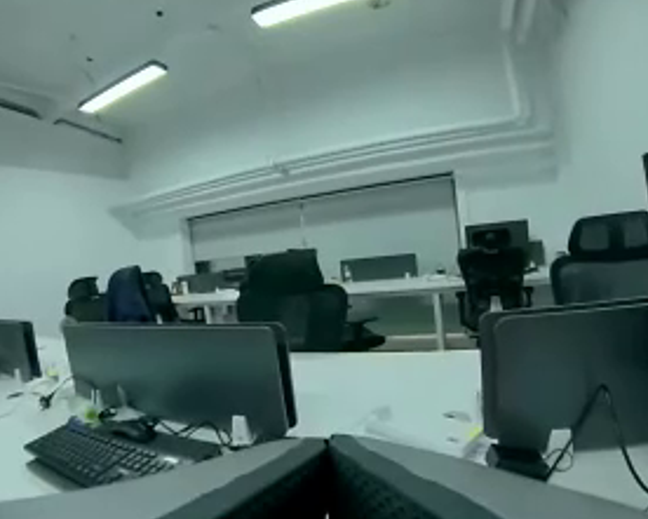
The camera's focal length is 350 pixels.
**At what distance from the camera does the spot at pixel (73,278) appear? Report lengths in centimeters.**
around 388.0 centimeters

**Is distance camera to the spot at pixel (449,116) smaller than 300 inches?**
yes

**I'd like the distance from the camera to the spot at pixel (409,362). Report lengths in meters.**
around 1.089 meters

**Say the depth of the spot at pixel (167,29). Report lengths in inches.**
around 112.9 inches

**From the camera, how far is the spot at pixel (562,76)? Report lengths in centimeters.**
around 240.6 centimeters

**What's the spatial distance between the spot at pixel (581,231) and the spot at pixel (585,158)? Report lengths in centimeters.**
around 156.0 centimeters

